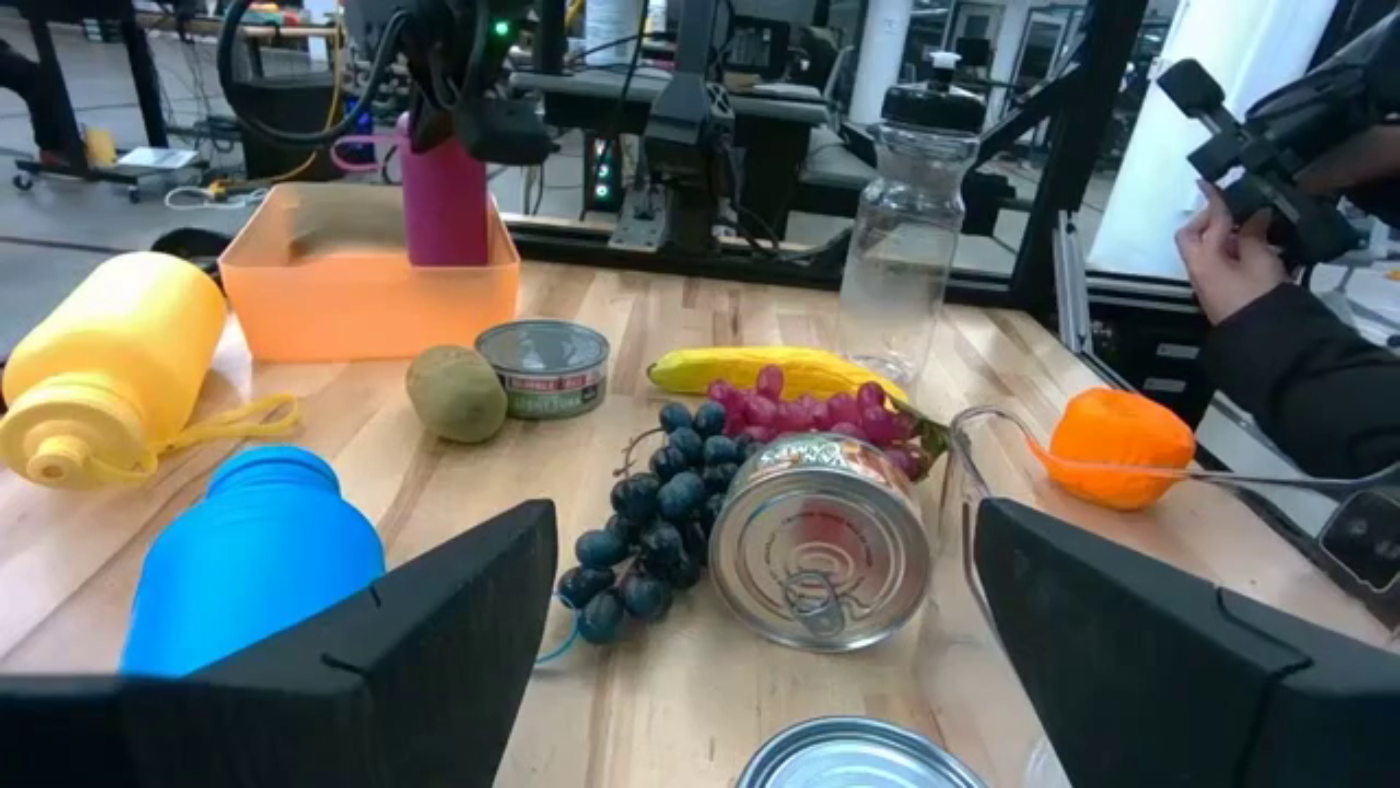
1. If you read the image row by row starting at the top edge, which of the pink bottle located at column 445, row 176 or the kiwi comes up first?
the pink bottle
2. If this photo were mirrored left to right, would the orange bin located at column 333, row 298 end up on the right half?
yes
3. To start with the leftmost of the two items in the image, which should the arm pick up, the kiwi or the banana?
the kiwi
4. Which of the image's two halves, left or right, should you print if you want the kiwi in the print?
left
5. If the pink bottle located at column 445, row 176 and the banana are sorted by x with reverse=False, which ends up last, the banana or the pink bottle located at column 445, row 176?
the banana
